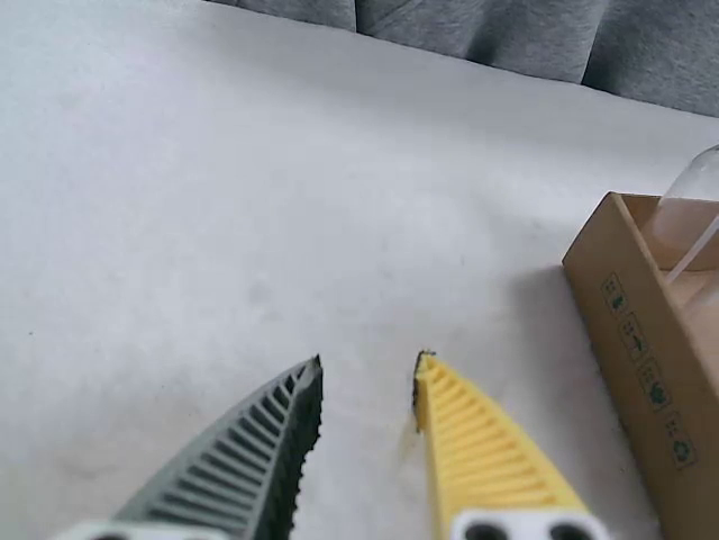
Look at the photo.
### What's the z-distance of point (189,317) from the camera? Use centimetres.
Roughly 21.0 centimetres from the viewpoint.

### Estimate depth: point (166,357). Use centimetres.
Its depth is about 19.9 centimetres.

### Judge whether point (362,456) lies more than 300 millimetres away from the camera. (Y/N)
N.

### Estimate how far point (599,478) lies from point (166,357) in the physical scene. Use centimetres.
That's roughly 17.9 centimetres.

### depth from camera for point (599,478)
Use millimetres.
The depth is 205 millimetres.

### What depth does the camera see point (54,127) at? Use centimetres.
Looks like 26.4 centimetres.

